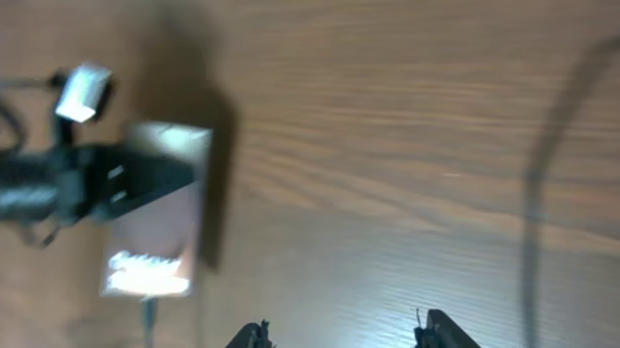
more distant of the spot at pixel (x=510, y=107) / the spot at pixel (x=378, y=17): spot at pixel (x=378, y=17)
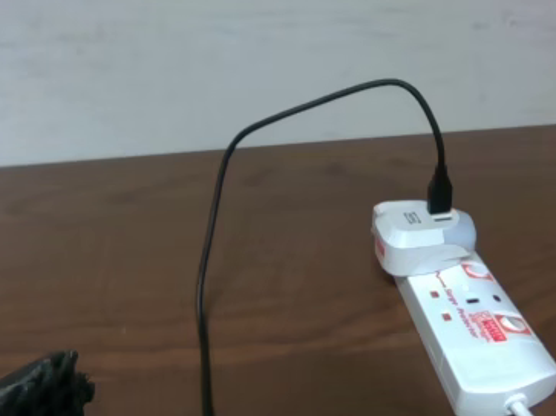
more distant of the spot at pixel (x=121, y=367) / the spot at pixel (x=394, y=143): spot at pixel (x=394, y=143)
